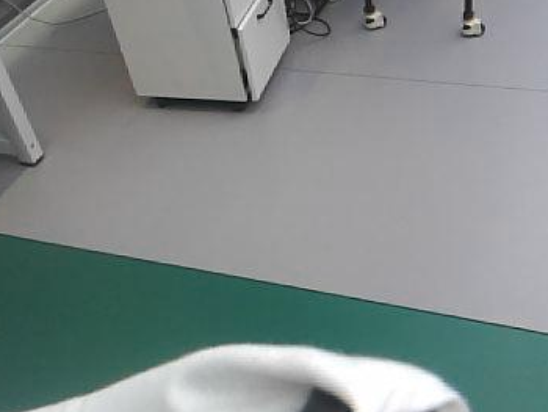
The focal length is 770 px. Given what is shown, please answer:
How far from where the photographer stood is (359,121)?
6.916 ft

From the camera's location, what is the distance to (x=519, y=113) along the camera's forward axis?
2.00 meters

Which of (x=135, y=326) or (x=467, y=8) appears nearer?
(x=135, y=326)

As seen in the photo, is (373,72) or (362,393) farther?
(373,72)

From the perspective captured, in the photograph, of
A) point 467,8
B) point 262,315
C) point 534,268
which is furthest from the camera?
point 467,8

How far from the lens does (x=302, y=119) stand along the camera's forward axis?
2.16 meters

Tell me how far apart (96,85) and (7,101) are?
0.37m

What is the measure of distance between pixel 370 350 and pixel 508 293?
0.92m

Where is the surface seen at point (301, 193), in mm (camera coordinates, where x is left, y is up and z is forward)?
(-68, 31, 1910)

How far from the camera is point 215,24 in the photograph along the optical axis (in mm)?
2111

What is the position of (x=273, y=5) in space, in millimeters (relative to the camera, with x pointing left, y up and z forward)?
(0, 588, 2309)

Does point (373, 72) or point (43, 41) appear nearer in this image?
point (373, 72)

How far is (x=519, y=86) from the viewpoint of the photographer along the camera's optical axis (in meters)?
2.10

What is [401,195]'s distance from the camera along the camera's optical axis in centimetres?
183.3

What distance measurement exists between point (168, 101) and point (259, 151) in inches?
16.66

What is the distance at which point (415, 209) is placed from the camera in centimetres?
178.4

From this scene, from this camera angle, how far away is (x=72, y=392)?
2.344 feet

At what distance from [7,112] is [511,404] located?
6.157 feet

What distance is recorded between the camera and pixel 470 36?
2.36m

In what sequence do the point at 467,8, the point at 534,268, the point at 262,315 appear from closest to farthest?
the point at 262,315, the point at 534,268, the point at 467,8

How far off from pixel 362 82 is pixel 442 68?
23.9cm

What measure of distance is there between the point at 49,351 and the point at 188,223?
1.14 meters

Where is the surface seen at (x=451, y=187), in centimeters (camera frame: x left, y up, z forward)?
(-42.5, 4.6, 182.4)
